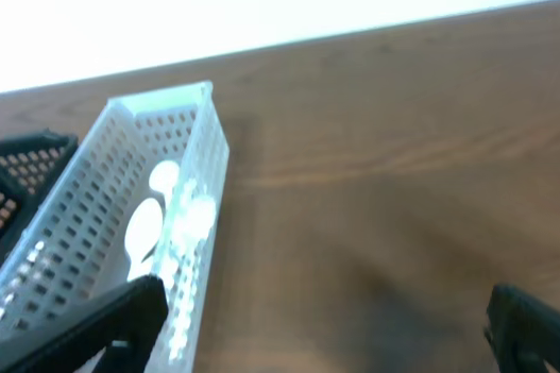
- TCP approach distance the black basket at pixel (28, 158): 27.2 cm
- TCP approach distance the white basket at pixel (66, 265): 16.1 cm
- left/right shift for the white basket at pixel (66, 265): left by 22.1 cm
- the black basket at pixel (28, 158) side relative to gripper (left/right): left
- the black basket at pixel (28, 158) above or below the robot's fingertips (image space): above
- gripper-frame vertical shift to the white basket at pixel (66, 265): down by 11.6 cm
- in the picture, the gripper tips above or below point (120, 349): above
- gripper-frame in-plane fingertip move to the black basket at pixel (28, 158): left by 32.3 cm, down by 6.1 cm
